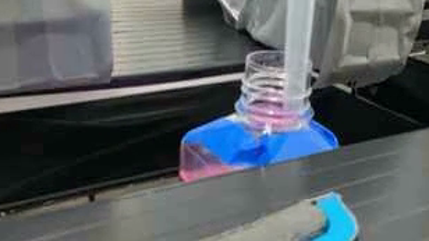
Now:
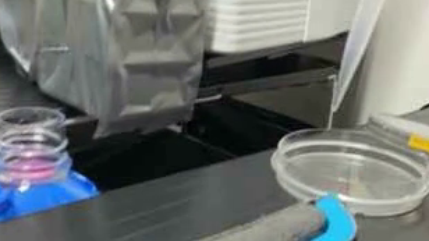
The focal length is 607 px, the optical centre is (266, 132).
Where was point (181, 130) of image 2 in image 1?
[352, 91]
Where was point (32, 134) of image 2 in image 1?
[278, 79]
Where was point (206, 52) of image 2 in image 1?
[428, 1]
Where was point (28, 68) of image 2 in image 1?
[237, 16]
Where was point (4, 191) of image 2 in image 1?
[253, 135]
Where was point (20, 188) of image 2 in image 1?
[265, 134]
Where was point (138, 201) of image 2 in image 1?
[391, 155]
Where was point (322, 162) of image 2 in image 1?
out of view
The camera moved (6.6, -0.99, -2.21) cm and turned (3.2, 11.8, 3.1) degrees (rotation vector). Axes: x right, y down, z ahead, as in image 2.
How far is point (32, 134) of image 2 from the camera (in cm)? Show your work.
Same point in image 1: (278, 79)
Lens distortion: small
Corrected for the turn = (278, 79) rotated by (-3.2, -11.8, -3.1) degrees = (150, 115)
Shift in x = 150 - 32 = 118 px
Pixels from centre = 150 - 266 = -116 px
Depth = (focal length · move right - pixels from centre · move ahead) / shift = (607 · 6.6 - (-116) · (-2.21)) / 118 = (4006.2 - 256.36) / 118 = 3749.84 / 118 = 31.8 cm
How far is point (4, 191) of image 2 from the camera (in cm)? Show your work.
Same point in image 1: (253, 135)
Lens distortion: small
Corrected for the turn = (253, 135) rotated by (-3.2, -11.8, -3.1) degrees = (127, 174)
Shift in x = 127 - 4 = 123 px
Pixels from centre = 127 - 266 = -139 px
Depth = (focal length · move right - pixels from centre · move ahead) / shift = (607 · 6.6 - (-139) · (-2.21)) / 123 = (4006.2 - 307.19) / 123 = 3699.01 / 123 = 30.1 cm
